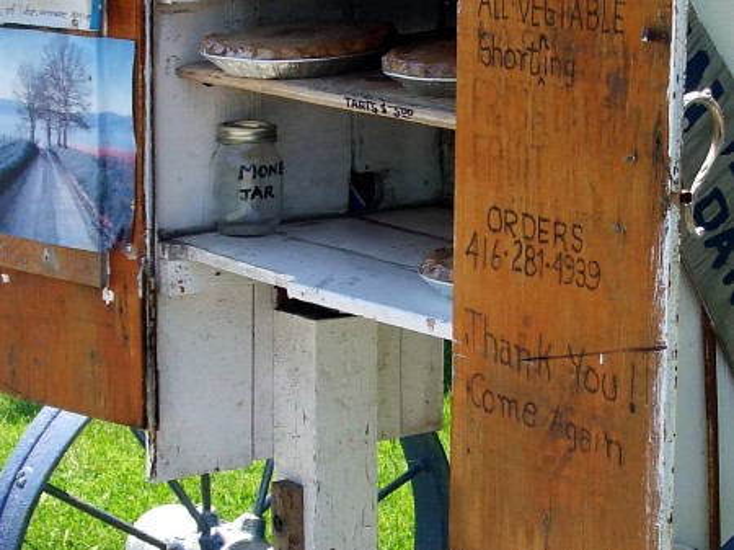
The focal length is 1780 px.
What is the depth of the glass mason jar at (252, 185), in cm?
295.5
